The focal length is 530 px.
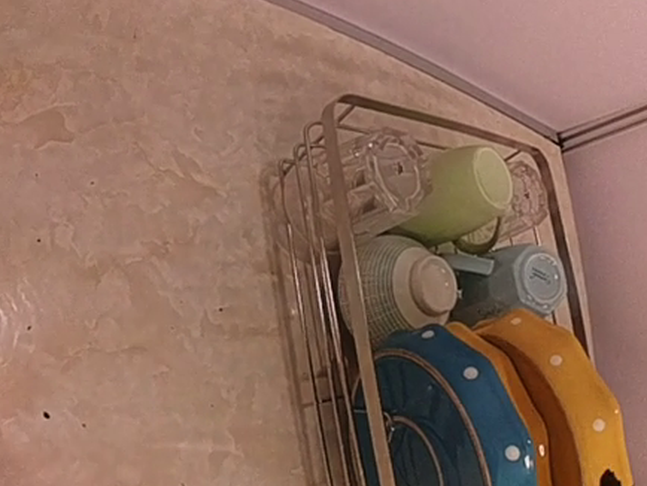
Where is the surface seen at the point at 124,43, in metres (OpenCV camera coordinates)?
(-0.162, -0.160, 0.386)

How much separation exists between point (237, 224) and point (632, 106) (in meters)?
0.744

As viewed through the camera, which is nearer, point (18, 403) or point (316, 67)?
point (18, 403)

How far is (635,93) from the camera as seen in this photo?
74.3 cm

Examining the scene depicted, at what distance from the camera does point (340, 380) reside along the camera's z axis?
43.2cm

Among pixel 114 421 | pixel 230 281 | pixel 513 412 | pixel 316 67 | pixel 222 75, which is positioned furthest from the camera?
pixel 316 67

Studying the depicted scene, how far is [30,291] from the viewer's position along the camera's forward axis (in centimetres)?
30.3

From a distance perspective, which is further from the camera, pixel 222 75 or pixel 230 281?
pixel 222 75

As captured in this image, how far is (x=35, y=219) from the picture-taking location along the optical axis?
315mm

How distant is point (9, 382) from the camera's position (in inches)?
11.00

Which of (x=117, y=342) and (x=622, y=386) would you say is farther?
(x=622, y=386)

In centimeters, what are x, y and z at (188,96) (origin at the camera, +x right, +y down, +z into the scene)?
(-11.2, -12.0, 41.3)

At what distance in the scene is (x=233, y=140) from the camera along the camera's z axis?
42.9 cm

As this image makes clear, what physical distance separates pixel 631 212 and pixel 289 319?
678 mm

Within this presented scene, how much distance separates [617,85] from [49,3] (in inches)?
30.79

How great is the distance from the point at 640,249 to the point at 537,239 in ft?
1.443

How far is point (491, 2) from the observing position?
55.2 cm

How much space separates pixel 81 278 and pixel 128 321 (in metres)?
0.044

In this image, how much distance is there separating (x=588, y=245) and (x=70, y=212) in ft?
2.719

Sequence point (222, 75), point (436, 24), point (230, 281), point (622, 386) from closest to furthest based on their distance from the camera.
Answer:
point (230, 281)
point (222, 75)
point (436, 24)
point (622, 386)

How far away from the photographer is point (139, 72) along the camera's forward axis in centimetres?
38.9

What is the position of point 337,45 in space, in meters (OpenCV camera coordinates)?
(0.013, -0.213, 0.542)

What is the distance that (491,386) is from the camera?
271 millimetres
